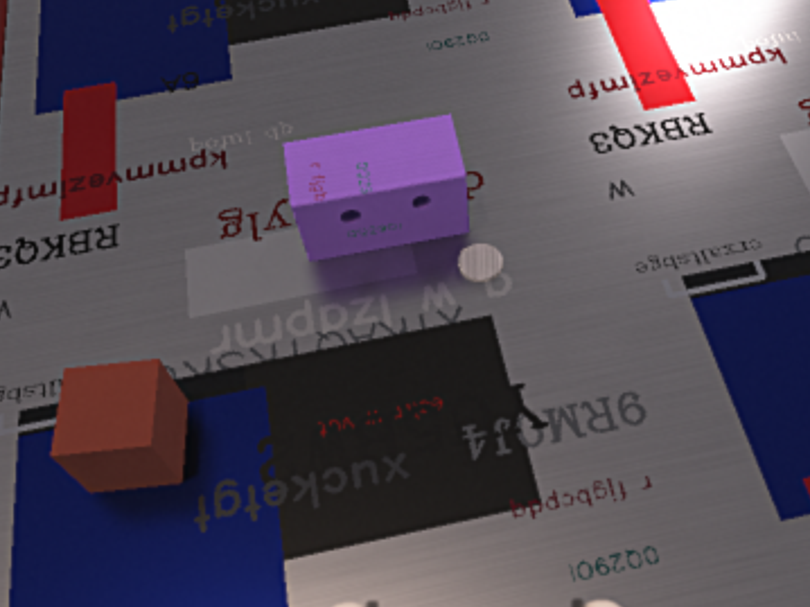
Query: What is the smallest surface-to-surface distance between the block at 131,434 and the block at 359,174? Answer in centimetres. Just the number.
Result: 7.5
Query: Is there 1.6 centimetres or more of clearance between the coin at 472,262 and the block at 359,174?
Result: no
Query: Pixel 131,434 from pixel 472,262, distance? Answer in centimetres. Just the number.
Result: 14.5
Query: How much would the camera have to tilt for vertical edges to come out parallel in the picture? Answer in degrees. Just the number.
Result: 57
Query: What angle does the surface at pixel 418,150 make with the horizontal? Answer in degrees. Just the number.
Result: 0
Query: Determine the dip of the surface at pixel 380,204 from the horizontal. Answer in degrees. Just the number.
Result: 89
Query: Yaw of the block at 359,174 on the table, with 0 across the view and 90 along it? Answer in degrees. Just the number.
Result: 9
